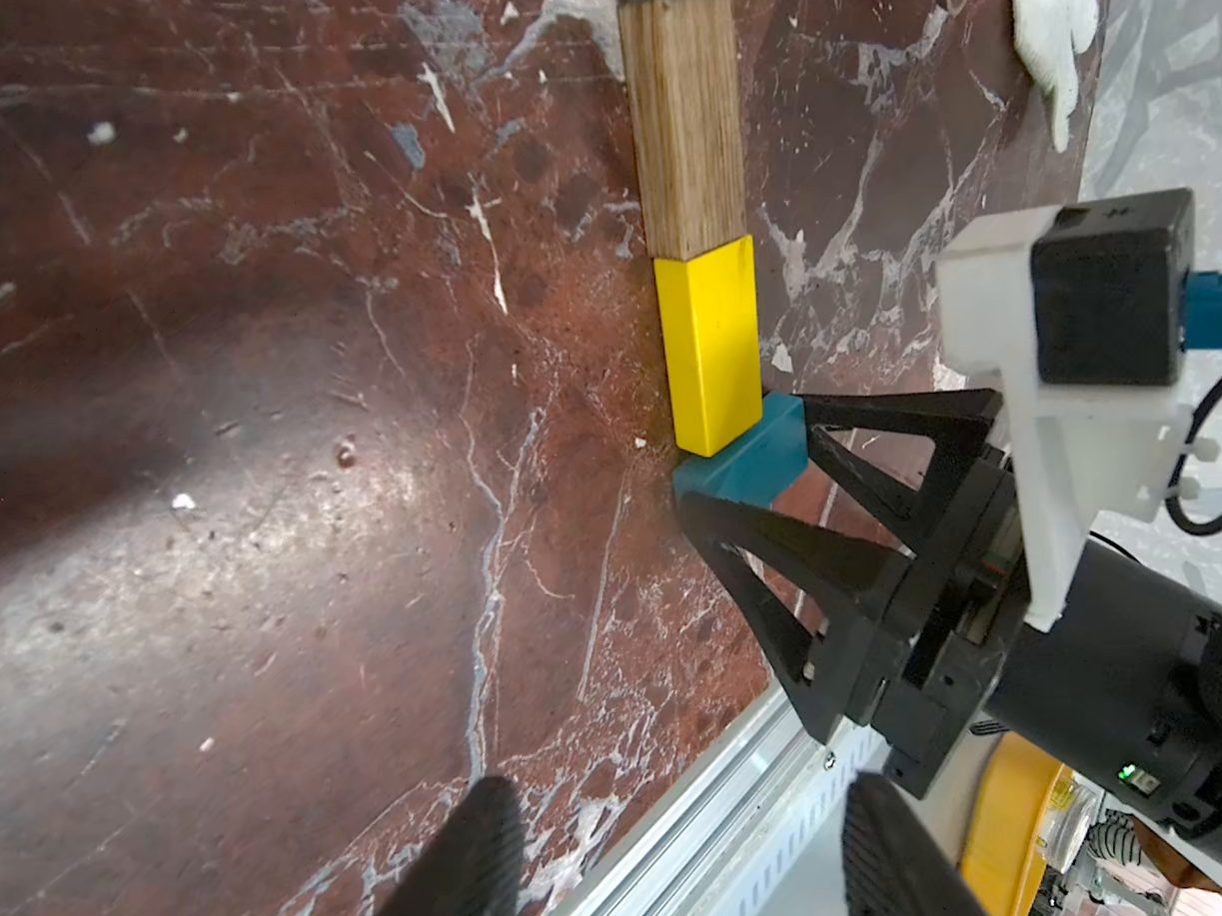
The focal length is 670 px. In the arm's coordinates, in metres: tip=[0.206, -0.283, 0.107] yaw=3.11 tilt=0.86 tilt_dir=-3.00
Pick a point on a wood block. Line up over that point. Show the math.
Wood block: at (677, 30)
Where the gripper would land: (370, 571)
Gap right in the image ≈ 0.087 m
Gap up in the image ≈ 0.112 m
Image right, in the arm's axes = (cos(yaw), sin(yaw)) = (cos(3.11), sin(3.11)) = (-1.000, 0.032)
Image up, in the arm's axes = (-sin(yaw), cos(yaw)) = (-0.032, -1.000)
Move = gap right · image right + gap up · image up = 0.087 · (-1.000, 0.032) + 0.112 · (-0.032, -1.000) = (-0.091, -0.109) m
Goal = tip + move = (0.206, -0.283) + (-0.091, -0.109) = (0.115, -0.392) m
Distance to move = √((-0.091)² + (-0.109)²) = 0.142 m
Lined up before the move (within 0.02 m)? 0.142 ≥ 0.02, so no
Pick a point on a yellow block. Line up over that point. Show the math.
Yellow block: at (710, 335)
Where the gripper would land: (370, 571)
Gap right in the image ≈ 0.101 m
Gap up in the image ≈ 0.038 m
Image right, in the arm's axes = (cos(yaw), sin(yaw)) = (cos(3.11), sin(3.11)) = (-1.000, 0.032)
Image up, in the arm's axes = (-sin(yaw), cos(yaw)) = (-0.032, -1.000)
Move = gap right · image right + gap up · image up = 0.101 · (-1.000, 0.032) + 0.038 · (-0.032, -1.000) = (-0.102, -0.035) m
Goal = tip + move = (0.206, -0.283) + (-0.102, -0.035) = (0.104, -0.318) m
Distance to move = √((-0.102)² + (-0.035)²) = 0.108 m
Lined up before the move (within 0.02 m)? 0.108 ≥ 0.02, so no
